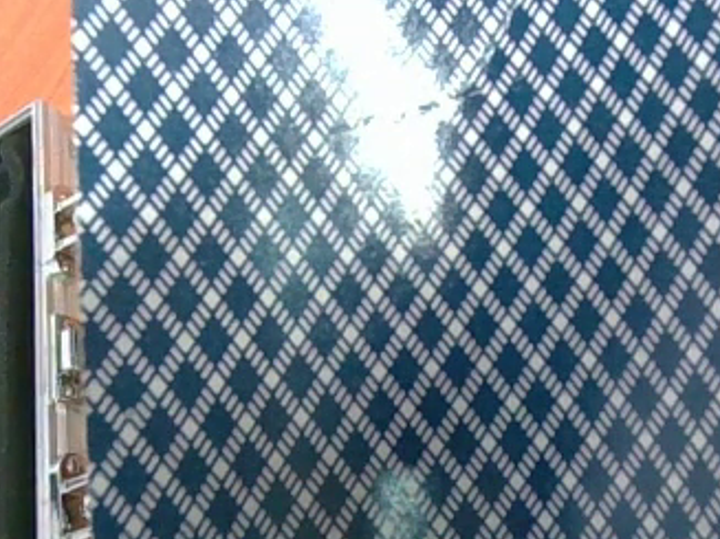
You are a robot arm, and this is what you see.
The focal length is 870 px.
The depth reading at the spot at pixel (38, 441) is 25.5 cm.
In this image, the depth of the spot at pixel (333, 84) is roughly 6.2 cm.
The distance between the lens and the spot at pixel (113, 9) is 6.4 cm.
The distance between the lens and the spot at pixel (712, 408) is 5.6 cm.
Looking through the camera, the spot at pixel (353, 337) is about 6.2 cm away.
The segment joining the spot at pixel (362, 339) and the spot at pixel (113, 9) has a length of 2.9 cm.
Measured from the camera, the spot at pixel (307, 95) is 6.3 cm away.
